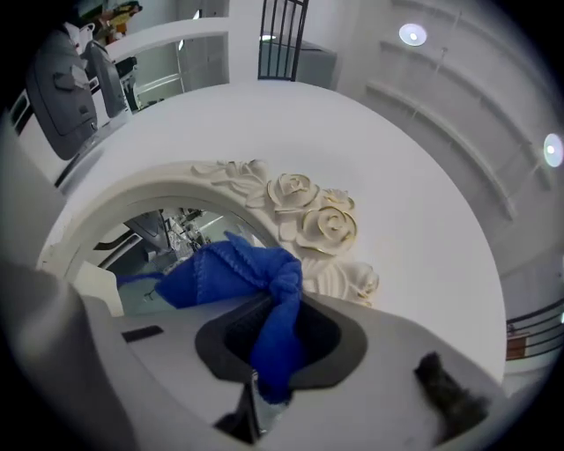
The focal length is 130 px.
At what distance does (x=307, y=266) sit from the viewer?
111mm

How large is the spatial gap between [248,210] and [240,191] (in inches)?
0.99

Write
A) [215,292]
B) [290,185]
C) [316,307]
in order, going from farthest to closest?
[290,185], [215,292], [316,307]

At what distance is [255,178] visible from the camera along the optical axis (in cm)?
14.4

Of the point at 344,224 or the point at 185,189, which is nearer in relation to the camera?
the point at 344,224

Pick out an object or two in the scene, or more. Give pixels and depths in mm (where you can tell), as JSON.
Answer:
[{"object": "roses", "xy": [308, 216], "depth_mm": 119}, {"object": "cloth", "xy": [234, 271], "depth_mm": 101}, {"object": "glass", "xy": [145, 251]}]

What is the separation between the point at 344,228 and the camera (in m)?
0.108

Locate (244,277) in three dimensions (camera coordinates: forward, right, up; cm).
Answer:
(10.0, -3.2, -4.1)

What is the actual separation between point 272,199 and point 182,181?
0.135m

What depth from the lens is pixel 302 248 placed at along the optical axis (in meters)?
0.117

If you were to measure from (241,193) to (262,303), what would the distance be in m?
0.112

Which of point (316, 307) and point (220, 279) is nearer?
point (316, 307)

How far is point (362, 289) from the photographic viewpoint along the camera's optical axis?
0.093m

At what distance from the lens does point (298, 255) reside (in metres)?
0.117

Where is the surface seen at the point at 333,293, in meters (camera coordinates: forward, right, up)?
(0.098, 0.039, -0.055)

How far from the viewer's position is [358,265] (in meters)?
0.101

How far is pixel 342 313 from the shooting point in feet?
0.216
